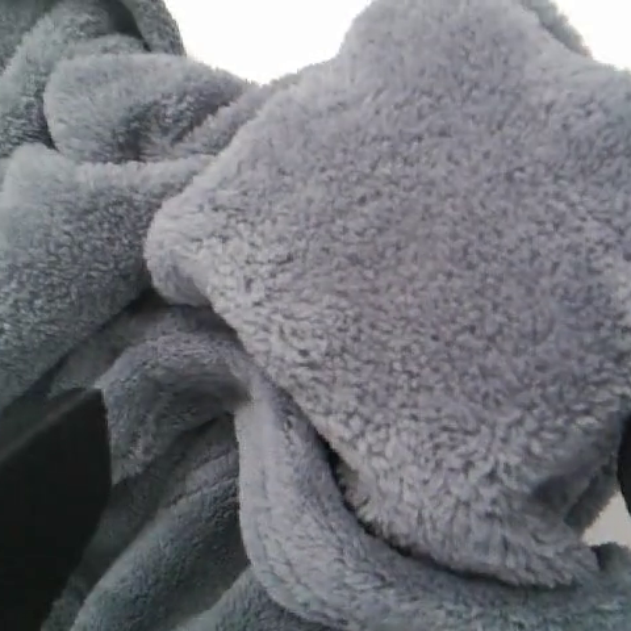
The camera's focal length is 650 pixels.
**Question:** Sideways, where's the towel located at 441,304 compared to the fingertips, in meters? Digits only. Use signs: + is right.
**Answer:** 0.013

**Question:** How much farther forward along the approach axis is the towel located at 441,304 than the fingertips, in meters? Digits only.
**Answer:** 0.006

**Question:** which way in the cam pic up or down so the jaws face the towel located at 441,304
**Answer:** up

